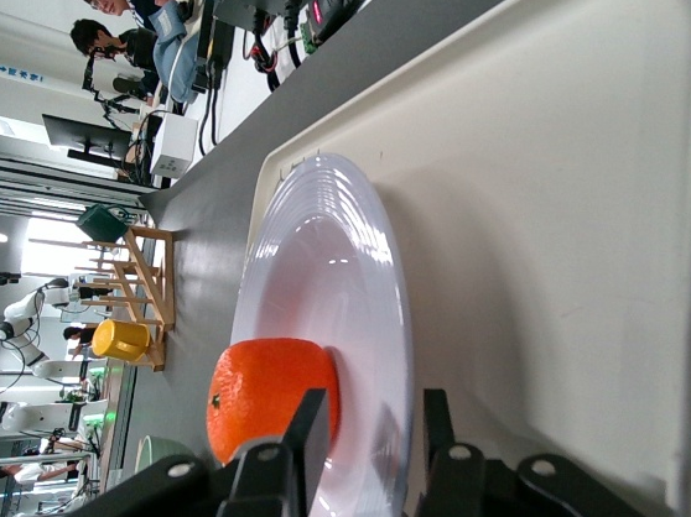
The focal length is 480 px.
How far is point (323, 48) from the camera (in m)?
0.37
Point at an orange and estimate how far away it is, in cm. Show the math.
Pixel: (261, 393)
Endpoints: (206, 408), (338, 379)
Size in the image = √((338 - 206)² + (408 - 379)²) = 135 px
True size ≈ 6.2 cm
Depth = focal length · true size / size in the image = 480 · 6.2 / 135 = 22.0 cm
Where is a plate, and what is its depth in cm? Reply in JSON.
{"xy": [331, 277], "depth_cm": 25.3}
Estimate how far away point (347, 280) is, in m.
0.24
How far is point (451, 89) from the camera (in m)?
0.21
